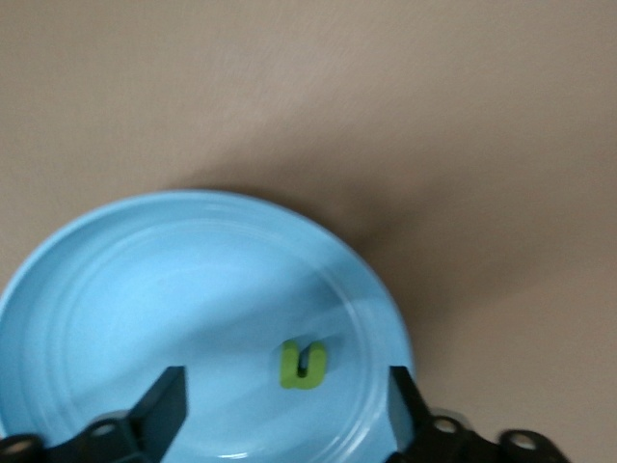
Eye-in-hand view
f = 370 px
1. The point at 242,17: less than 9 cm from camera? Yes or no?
No.
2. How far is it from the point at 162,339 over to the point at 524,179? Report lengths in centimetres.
19.8 cm.
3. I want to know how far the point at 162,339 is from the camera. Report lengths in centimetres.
19.0 cm.
